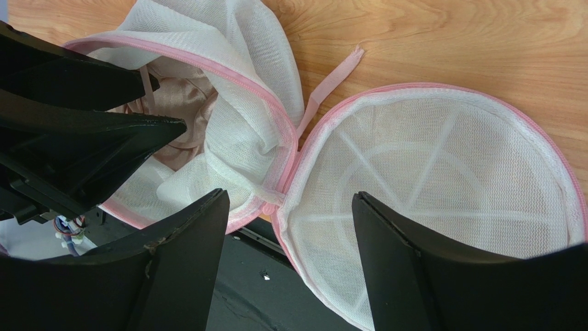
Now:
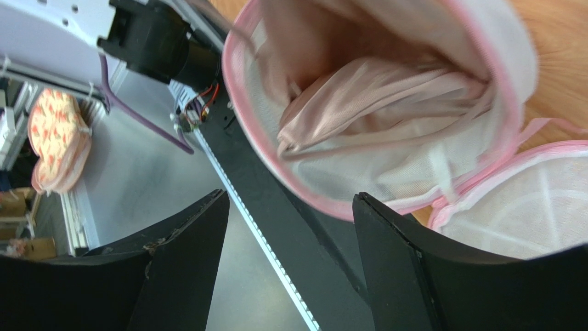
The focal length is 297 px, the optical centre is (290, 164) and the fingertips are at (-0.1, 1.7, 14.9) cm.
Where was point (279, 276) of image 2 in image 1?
out of view
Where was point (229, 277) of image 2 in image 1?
out of view
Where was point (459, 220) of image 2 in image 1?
[298, 217]
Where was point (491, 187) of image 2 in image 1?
[307, 172]
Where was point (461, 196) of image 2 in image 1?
[286, 194]
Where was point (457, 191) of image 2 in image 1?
[278, 189]
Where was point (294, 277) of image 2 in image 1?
out of view
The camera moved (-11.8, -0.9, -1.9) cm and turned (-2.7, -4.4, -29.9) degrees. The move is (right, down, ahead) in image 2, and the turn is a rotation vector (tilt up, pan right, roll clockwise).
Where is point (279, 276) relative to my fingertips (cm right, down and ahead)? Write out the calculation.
Same point in image 1: out of view, so can't triangulate
Estimated depth ≈ 33.2 cm
Right of the camera = (x - centre x) * depth / focal length = (279 - 290) * 33.2 / 297 = -1.2 cm
Down from the camera = (y - centre y) * depth / focal length = (276 - 164) * 33.2 / 297 = 12.5 cm
Offset = (right, down, depth) - fingertips = (-1.2, 12.5, 33.2) - (-0.1, 1.7, 14.9) = (-1.1, 10.8, 18.3) cm
Between the fingers? no
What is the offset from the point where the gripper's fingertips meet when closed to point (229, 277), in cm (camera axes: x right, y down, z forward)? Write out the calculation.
Same point in image 1: out of view, so can't triangulate
Estimated depth ≈ 37.5 cm
Right of the camera = (x - centre x) * depth / focal length = (229 - 290) * 37.5 / 297 = -7.7 cm
Down from the camera = (y - centre y) * depth / focal length = (277 - 164) * 37.5 / 297 = 14.3 cm
Offset = (right, down, depth) - fingertips = (-7.7, 14.3, 37.5) - (-0.1, 1.7, 14.9) = (-7.6, 12.6, 22.6) cm
Between the fingers? no
